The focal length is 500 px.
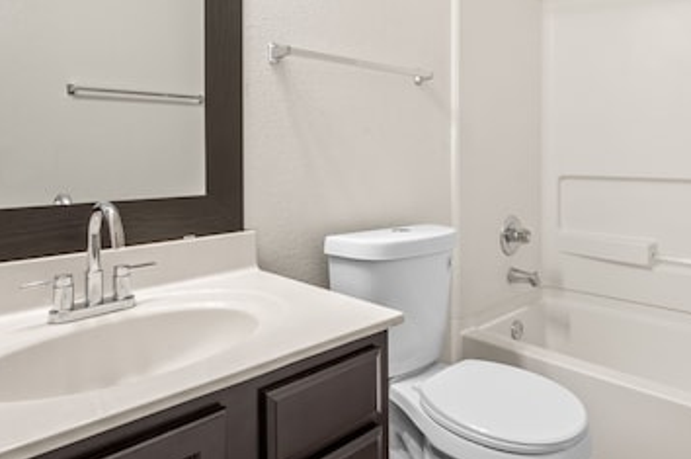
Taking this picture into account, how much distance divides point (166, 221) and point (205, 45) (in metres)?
0.42

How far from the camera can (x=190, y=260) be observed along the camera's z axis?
3.95 feet

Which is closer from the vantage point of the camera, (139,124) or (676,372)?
(139,124)

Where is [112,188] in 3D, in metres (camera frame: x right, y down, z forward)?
(-0.49, -0.10, 1.12)

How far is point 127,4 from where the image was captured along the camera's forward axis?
109 cm

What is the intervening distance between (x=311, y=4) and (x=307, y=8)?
2 cm

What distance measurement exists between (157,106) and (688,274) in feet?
6.49

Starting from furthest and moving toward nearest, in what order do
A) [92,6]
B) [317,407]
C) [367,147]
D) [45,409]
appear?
[367,147] → [92,6] → [317,407] → [45,409]

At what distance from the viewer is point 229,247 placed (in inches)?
49.7

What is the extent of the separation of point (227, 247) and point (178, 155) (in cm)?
25

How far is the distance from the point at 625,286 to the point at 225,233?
1708 mm

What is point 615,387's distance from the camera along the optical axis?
1.50 m

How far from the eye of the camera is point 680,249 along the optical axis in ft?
6.17

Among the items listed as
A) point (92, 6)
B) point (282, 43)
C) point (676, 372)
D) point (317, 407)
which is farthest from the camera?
point (676, 372)

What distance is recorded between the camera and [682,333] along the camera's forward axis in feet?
6.13

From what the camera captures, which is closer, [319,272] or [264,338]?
[264,338]

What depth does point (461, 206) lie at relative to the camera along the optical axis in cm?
186

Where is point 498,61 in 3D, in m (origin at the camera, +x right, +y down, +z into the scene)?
(0.65, -0.71, 1.95)

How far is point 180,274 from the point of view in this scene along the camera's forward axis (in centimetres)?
119

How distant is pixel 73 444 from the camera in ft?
2.06

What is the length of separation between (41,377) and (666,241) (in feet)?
6.79

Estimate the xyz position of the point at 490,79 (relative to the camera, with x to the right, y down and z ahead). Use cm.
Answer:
(61, -63, 193)
